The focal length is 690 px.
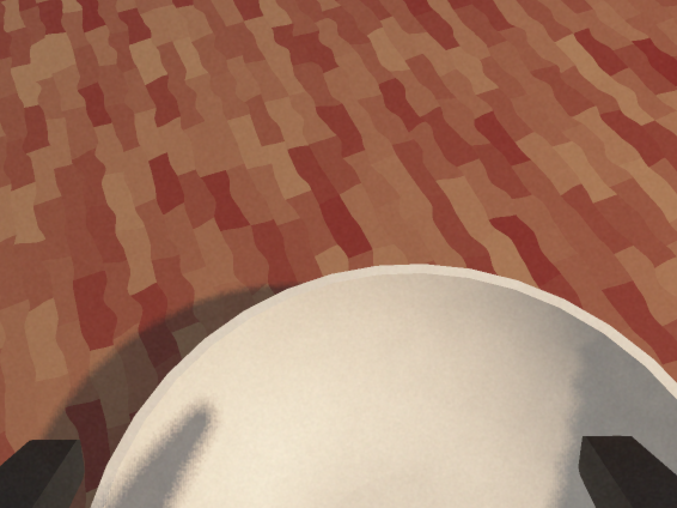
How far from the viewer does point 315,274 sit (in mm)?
240

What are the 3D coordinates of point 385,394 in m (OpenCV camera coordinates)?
(0.014, 0.041, 0.199)

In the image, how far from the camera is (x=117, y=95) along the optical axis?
30.6 centimetres

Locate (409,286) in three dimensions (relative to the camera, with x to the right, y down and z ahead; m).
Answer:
(0.019, 0.009, 0.188)

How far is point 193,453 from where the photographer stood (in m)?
0.18

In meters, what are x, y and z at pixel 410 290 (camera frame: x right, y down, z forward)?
(0.020, 0.010, 0.189)

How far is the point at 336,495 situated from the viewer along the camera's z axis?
190 mm

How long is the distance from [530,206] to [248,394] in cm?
12.6

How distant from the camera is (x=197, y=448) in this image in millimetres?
180

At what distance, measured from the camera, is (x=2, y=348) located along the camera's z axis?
0.23 m

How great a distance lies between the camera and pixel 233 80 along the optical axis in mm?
306

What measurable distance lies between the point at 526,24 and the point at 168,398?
0.24 m

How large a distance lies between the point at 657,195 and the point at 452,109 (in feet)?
0.28

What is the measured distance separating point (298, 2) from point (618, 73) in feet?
0.50

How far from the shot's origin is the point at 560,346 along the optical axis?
180 millimetres

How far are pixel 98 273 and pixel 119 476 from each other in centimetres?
10.5

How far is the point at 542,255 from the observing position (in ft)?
0.78
